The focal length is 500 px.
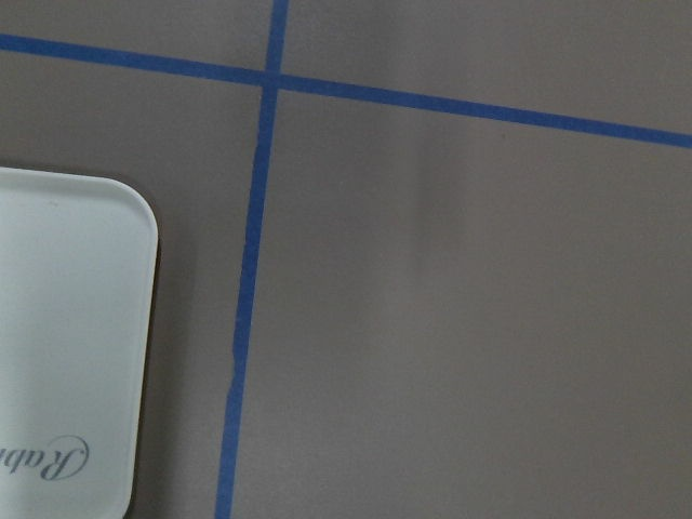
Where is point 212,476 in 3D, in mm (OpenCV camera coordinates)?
(-84, 138, 314)

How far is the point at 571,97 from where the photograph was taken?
13.65 inches

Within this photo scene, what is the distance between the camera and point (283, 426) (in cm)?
32.0

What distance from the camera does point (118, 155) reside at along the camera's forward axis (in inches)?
12.05

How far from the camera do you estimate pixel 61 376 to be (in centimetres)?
29.8

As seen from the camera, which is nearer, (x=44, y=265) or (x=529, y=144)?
(x=44, y=265)

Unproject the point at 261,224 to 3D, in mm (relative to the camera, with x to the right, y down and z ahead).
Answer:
(-54, -21, 318)

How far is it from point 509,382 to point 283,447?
15.8 centimetres

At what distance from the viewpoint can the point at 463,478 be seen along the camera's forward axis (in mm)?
337

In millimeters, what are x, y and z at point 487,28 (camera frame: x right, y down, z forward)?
(96, -156, 338)

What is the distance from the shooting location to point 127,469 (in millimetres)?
303

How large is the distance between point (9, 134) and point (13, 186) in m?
0.032

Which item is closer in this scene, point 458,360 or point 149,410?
point 149,410

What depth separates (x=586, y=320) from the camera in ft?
1.145

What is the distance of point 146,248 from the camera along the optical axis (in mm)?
305

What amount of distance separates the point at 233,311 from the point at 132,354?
0.212 feet

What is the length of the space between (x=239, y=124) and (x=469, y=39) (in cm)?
16.5

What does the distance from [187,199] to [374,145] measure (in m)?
0.125

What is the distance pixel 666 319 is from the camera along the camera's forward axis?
35.7 centimetres

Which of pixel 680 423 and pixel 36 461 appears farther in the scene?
pixel 680 423

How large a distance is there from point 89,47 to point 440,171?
23.3 cm
